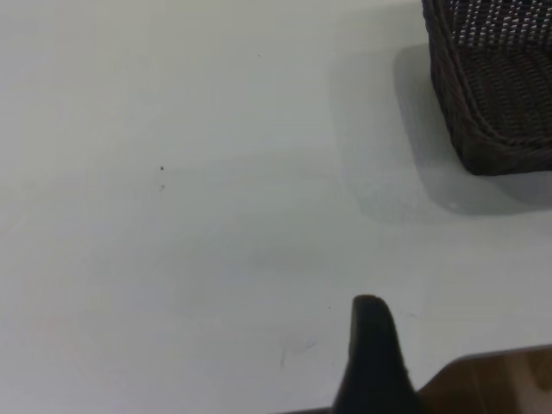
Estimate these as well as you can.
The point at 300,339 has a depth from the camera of 42 cm.
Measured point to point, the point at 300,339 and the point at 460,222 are 17 cm apart.
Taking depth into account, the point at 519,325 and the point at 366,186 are 17 cm apart.
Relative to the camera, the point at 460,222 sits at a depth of 46 cm.
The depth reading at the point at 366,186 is 48 cm.
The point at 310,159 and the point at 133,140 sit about 17 cm from each other.
